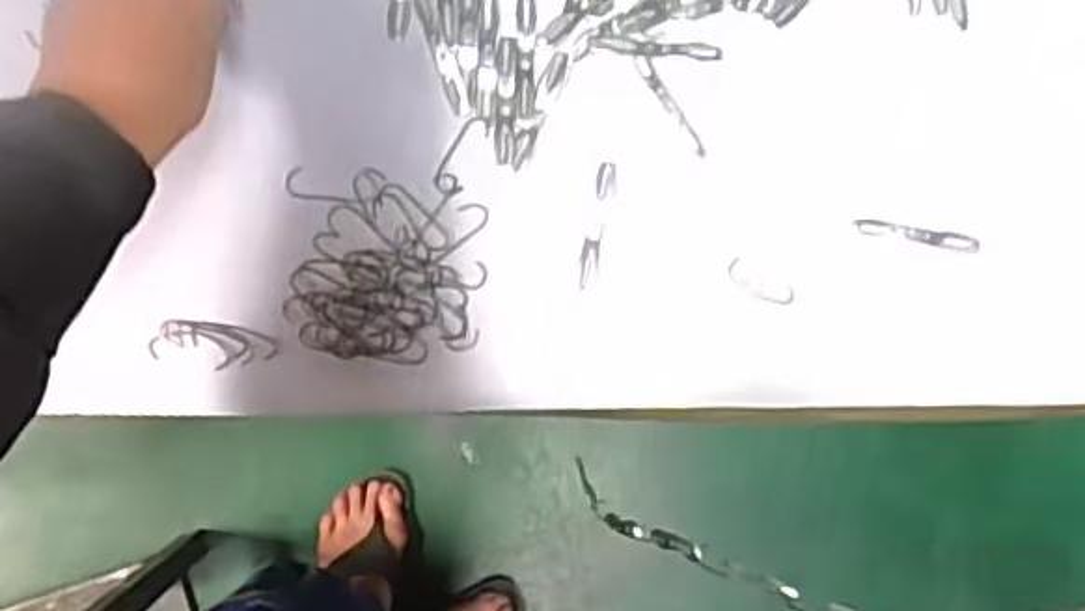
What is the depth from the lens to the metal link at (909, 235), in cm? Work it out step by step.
Edge pixels: (853, 224), (980, 245)
Physical span parallel to the image plane ≈ 6.7 cm
Apparent span = √((980 − 853)² + (245 − 224)²) = 129 px
Focal length ≈ 1060 px
Depth = focal length × physical span / apparent span = 1060 × 6.7 / 129 = 55.1 cm
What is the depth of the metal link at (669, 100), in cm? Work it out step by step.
Edge pixels: (640, 57), (700, 157)
Physical span parallel to the image plane ≈ 5.9 cm
Apparent span = √((700 − 640)² + (157 − 57)²) = 117 px
Depth = focal length × physical span / apparent span = 1060 × 5.9 / 117 = 53.5 cm
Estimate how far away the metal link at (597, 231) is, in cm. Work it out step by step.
Edge pixels: (610, 161), (585, 288)
Physical span parallel to the image plane ≈ 6.6 cm
Apparent span = √((610 − 585)² + (288 − 161)²) = 129 px
Depth = focal length × physical span / apparent span = 1060 × 6.6 / 129 = 54.2 cm
